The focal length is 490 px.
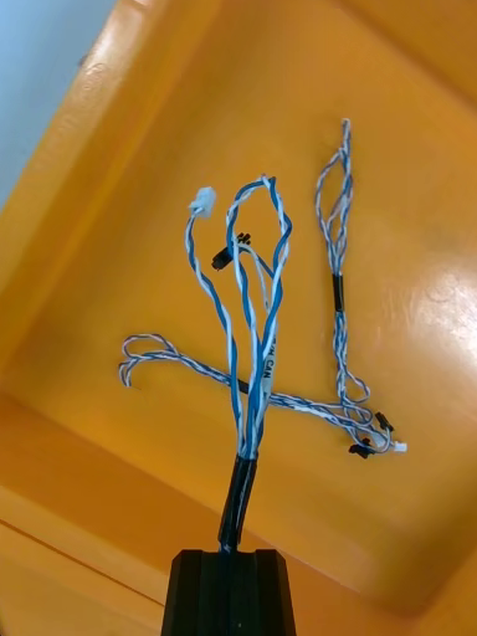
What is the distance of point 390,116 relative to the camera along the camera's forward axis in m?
0.253

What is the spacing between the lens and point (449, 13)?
0.699ft

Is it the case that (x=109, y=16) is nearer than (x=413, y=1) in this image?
Yes

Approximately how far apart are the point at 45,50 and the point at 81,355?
157mm

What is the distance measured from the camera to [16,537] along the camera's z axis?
0.220 meters

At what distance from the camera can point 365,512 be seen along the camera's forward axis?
0.298 meters

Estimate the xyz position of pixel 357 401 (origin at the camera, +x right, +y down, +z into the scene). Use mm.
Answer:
(67, 48, 279)

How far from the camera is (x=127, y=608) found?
0.753ft

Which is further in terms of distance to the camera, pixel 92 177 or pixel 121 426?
pixel 121 426

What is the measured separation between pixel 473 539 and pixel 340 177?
23.8 cm

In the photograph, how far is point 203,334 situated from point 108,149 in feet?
0.348

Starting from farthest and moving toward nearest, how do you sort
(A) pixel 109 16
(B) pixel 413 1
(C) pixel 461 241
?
1. (C) pixel 461 241
2. (B) pixel 413 1
3. (A) pixel 109 16

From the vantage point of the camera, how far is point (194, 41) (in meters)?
0.239

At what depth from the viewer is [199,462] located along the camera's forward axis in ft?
0.937

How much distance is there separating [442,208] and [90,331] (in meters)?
0.201

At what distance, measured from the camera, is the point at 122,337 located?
269mm

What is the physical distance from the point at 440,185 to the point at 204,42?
0.141 meters

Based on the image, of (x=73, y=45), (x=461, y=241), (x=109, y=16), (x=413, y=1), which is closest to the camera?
(x=109, y=16)

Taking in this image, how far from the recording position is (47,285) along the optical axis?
260mm

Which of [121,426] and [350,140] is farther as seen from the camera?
[121,426]

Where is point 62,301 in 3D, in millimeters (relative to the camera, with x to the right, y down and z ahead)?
(-95, -9, 264)

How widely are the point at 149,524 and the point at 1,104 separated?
227mm

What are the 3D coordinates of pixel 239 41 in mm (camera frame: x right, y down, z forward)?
(0, -137, 244)
